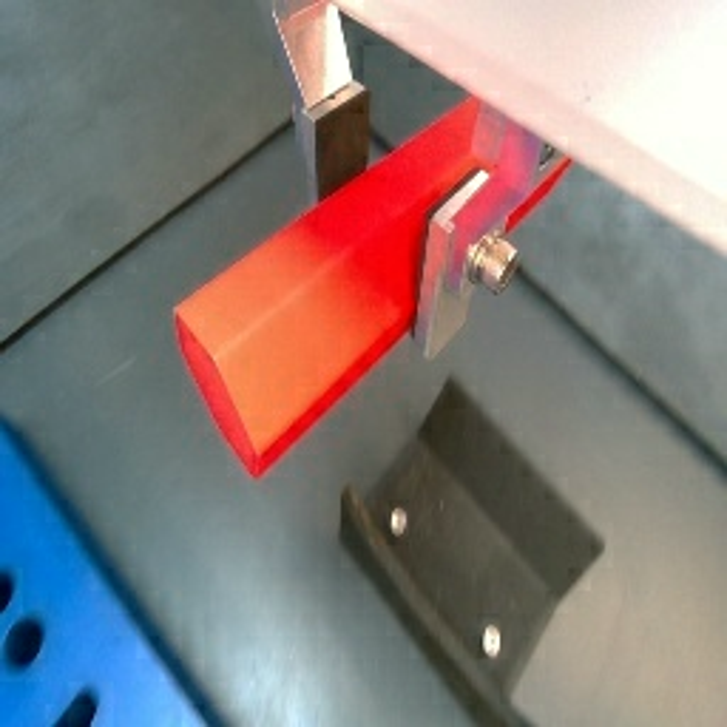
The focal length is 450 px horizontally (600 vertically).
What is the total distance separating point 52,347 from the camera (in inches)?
13.08

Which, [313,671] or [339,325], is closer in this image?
[339,325]

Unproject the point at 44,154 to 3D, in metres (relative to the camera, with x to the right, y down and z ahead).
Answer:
(-0.228, -0.117, 0.323)

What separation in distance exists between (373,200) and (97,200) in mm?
301

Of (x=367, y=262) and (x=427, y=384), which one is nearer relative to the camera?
(x=367, y=262)

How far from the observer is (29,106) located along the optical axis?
1.035ft

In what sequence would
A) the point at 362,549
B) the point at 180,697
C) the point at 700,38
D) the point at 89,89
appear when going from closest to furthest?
the point at 700,38 < the point at 180,697 < the point at 362,549 < the point at 89,89

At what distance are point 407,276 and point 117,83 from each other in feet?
1.05

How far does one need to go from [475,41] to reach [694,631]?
1.080ft

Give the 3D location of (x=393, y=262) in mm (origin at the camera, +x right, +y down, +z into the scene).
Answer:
(11, -23, 133)

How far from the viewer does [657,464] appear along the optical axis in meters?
0.32

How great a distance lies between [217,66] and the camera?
0.38 m

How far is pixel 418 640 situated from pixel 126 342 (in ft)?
0.86

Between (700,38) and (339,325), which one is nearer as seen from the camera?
(700,38)

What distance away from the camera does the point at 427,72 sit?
15.61 inches

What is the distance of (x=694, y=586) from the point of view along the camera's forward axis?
0.29m

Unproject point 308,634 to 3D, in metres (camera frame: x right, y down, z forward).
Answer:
(-0.028, 0.122, 0.269)

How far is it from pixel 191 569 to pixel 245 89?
0.31 meters

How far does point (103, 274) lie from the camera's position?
1.181ft

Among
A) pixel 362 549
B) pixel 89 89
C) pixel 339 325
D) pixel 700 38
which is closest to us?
pixel 700 38

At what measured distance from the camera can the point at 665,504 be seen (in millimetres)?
309

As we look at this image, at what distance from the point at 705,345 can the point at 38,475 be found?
44.6 centimetres

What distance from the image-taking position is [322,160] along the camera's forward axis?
0.466 feet
